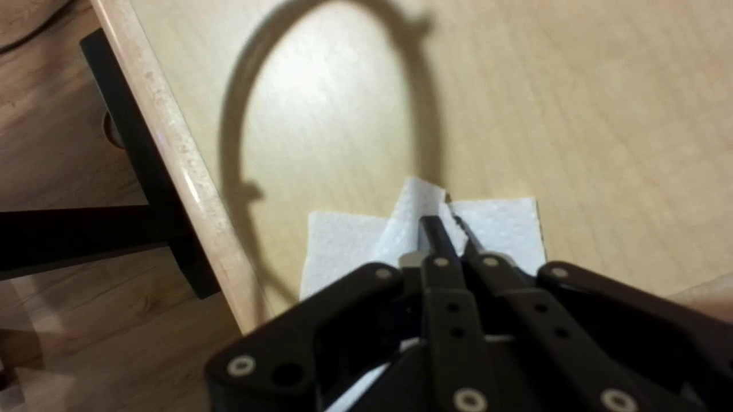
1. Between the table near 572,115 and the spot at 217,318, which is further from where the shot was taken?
the spot at 217,318
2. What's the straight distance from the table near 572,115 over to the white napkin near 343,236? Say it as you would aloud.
eleven centimetres
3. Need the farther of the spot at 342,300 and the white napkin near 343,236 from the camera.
the white napkin near 343,236
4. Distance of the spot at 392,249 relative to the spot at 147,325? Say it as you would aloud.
one hundred six centimetres
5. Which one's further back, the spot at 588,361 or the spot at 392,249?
the spot at 392,249
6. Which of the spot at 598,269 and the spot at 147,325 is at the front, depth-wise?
the spot at 598,269
